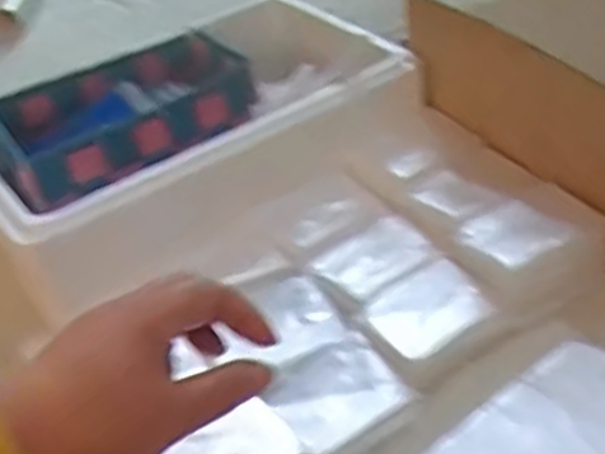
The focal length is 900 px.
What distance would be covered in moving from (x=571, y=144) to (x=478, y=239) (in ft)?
0.289

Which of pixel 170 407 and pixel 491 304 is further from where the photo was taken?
pixel 491 304

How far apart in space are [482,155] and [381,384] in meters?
0.206

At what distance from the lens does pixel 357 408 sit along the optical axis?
0.510 metres

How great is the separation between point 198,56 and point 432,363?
0.345 metres

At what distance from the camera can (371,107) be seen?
68.1 centimetres

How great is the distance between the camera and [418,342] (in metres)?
0.532

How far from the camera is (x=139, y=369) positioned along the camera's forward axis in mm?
402

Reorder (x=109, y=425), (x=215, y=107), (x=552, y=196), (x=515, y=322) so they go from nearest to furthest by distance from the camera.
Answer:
(x=109, y=425), (x=515, y=322), (x=552, y=196), (x=215, y=107)

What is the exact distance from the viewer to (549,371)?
514mm

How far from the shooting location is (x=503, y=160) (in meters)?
0.636

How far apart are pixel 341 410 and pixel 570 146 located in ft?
0.741

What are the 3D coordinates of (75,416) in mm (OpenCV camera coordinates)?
(-94, 79, 391)

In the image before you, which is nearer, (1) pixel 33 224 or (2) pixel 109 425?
(2) pixel 109 425

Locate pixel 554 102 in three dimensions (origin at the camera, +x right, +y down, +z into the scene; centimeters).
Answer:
(16.4, -8.1, 57.1)

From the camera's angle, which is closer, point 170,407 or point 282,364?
point 170,407

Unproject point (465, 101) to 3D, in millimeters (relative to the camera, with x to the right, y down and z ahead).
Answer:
(121, -94, 659)

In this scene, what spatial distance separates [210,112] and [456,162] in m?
0.190

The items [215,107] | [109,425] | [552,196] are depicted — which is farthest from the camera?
[215,107]

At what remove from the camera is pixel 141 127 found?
67.3 cm

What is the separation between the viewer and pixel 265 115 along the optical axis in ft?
2.120

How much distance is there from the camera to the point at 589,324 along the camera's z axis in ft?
1.762

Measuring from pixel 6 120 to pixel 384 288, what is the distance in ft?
1.091
